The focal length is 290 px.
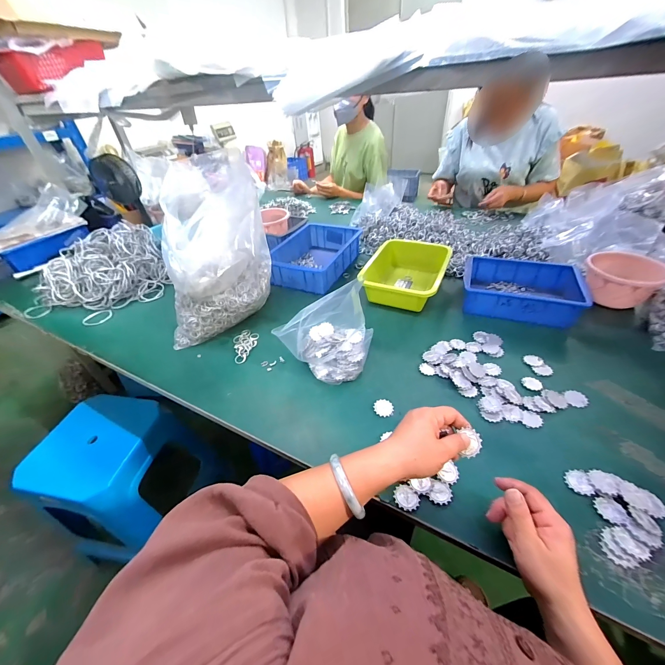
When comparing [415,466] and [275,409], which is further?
[275,409]

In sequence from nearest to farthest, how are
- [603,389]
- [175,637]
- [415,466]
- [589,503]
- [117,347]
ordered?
[175,637], [415,466], [589,503], [603,389], [117,347]

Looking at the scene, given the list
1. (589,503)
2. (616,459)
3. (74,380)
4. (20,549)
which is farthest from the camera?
(74,380)

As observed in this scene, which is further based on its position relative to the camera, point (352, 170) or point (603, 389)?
point (352, 170)

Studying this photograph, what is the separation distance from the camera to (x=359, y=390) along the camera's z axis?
55.2cm

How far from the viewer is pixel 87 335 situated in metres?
0.73

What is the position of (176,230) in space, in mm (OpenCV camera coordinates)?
(-313, -205, 591)

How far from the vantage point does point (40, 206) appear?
1.06 m

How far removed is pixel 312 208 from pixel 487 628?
4.420 feet

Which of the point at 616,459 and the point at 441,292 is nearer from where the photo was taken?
the point at 616,459

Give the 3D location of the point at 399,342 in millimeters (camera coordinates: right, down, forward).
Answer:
(147, 23, 646)

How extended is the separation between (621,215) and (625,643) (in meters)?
0.89

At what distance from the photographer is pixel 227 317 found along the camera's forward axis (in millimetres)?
666

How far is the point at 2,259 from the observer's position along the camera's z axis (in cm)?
97.9

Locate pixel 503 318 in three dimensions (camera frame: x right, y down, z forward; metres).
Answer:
(0.395, -0.032, 0.678)

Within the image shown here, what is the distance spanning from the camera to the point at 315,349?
1.919 feet

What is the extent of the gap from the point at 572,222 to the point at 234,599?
1.05 m

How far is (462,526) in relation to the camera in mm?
379

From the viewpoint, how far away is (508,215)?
106.7cm

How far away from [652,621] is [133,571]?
1.637 feet

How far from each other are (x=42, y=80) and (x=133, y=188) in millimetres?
326

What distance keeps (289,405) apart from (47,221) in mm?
1210

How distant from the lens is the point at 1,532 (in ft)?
3.52
